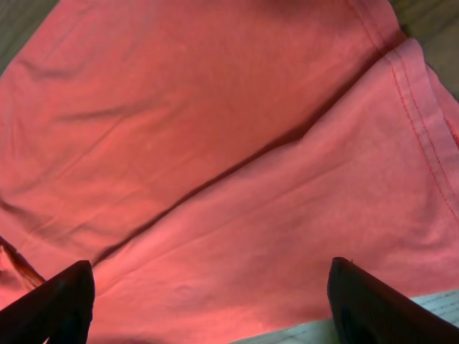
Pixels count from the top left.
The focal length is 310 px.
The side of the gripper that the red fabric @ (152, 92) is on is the left.
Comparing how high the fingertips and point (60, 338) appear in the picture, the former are higher.
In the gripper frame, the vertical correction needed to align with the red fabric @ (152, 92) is 20 mm up.
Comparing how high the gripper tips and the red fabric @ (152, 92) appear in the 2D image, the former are lower.
